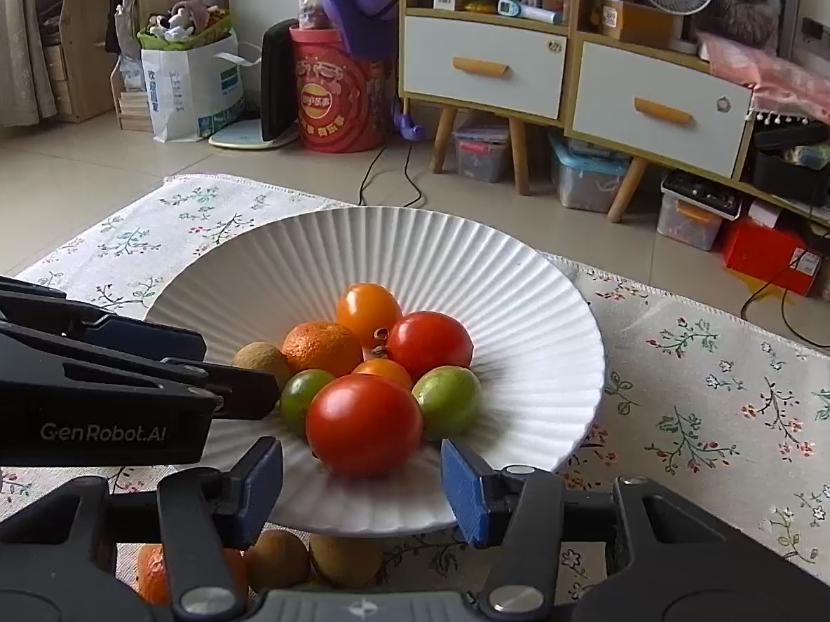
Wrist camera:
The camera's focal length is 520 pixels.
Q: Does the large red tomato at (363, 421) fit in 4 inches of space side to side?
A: yes
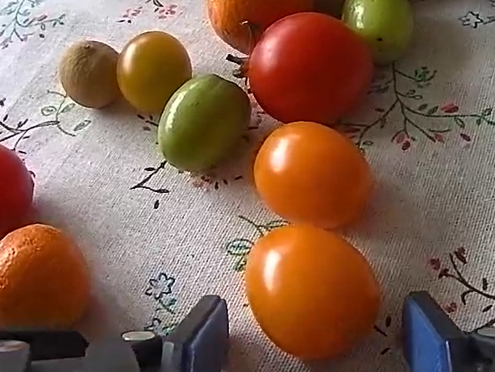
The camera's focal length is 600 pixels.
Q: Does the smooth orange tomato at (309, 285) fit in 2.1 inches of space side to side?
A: yes
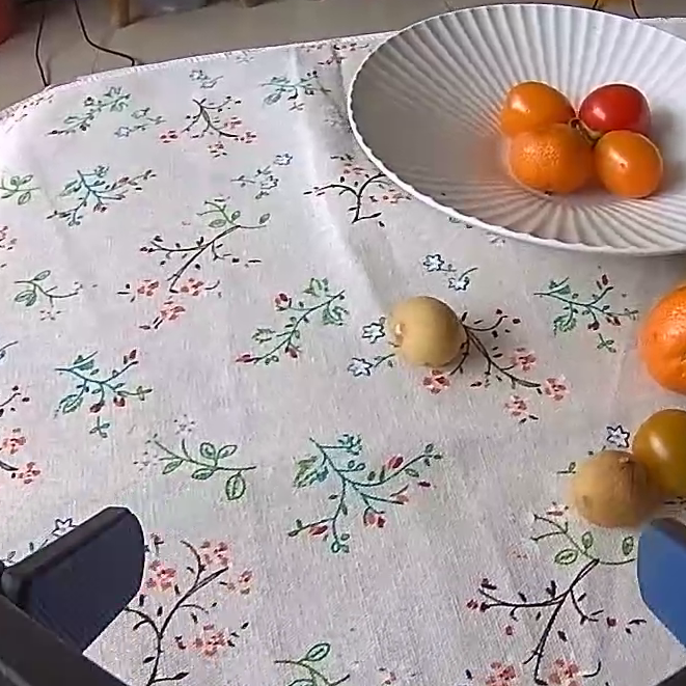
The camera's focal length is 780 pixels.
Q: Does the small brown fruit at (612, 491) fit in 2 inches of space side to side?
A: yes
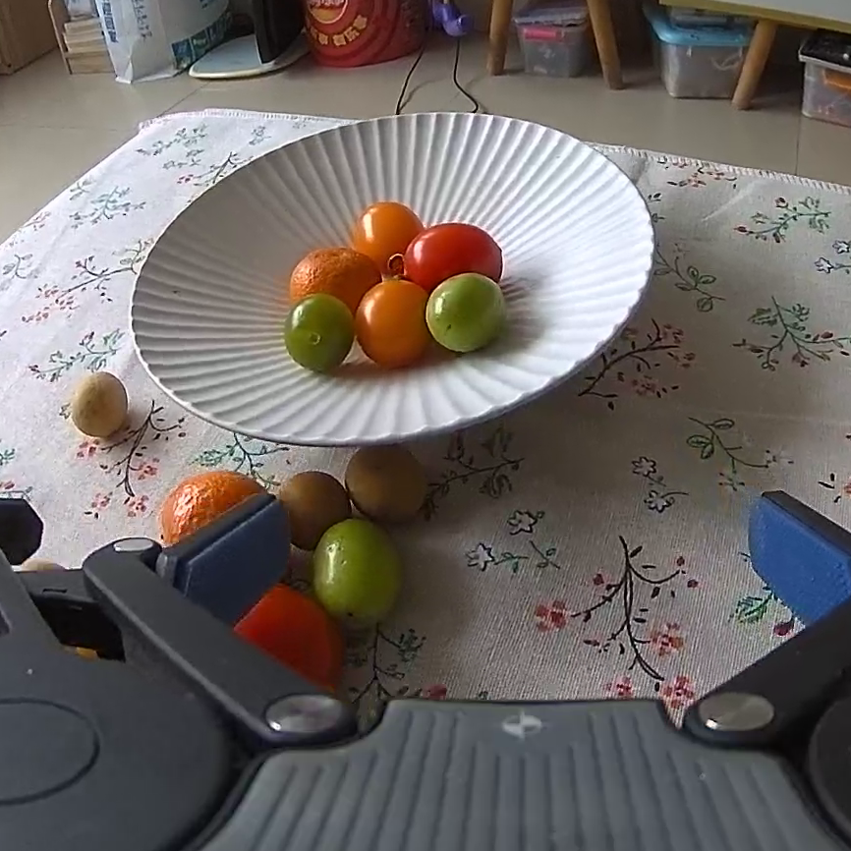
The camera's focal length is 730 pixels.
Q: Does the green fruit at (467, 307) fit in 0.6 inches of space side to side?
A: no
